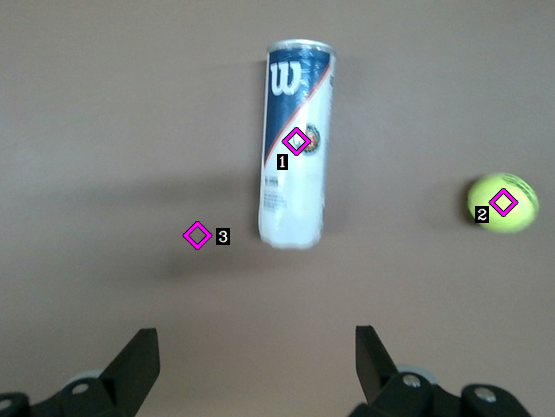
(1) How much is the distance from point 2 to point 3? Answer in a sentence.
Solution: A straight line from point 2 to point 3 would be 35.2cm long.
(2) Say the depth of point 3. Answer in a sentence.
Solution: The distance from the camera to point 3 is 41.9cm.
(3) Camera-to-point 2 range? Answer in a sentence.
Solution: The depth at point 2 is 36.0cm.
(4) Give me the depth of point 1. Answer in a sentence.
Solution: The depth at point 1 is 34.7cm.
